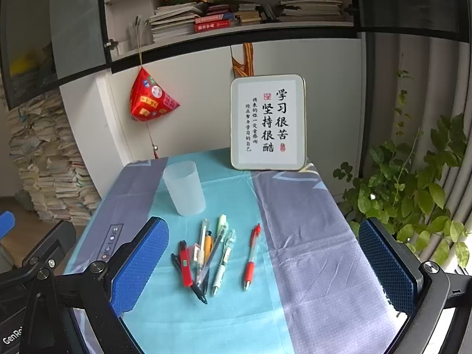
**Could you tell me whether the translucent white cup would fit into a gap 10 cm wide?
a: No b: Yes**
b

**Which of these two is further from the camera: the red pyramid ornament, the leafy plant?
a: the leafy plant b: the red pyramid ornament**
b

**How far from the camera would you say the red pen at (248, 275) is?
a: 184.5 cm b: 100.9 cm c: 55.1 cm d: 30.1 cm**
d

